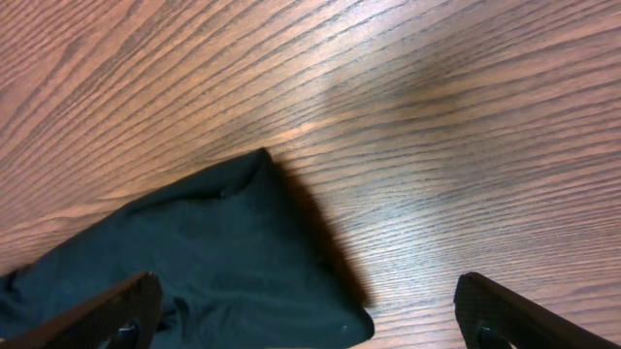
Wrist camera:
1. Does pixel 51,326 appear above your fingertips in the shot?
no
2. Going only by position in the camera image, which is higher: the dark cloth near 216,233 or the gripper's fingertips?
the dark cloth near 216,233
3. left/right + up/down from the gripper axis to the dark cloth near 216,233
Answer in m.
left: 0.070 meters; down: 0.070 meters
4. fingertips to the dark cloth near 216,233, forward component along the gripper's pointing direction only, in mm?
roughly 127 millimeters
